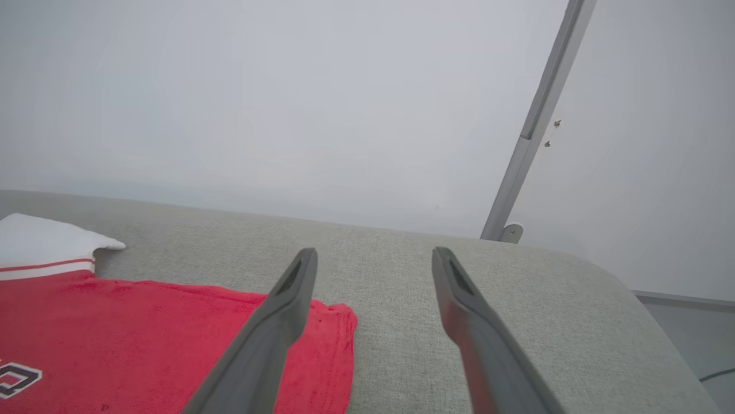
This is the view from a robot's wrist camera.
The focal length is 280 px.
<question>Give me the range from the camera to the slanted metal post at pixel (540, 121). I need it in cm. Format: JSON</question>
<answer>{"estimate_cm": 49.1}</answer>
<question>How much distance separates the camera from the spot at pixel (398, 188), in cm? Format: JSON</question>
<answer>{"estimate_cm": 53.5}</answer>
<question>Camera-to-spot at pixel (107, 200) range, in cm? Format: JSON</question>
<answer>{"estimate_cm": 42.0}</answer>
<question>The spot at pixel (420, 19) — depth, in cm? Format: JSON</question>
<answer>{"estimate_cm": 38.6}</answer>
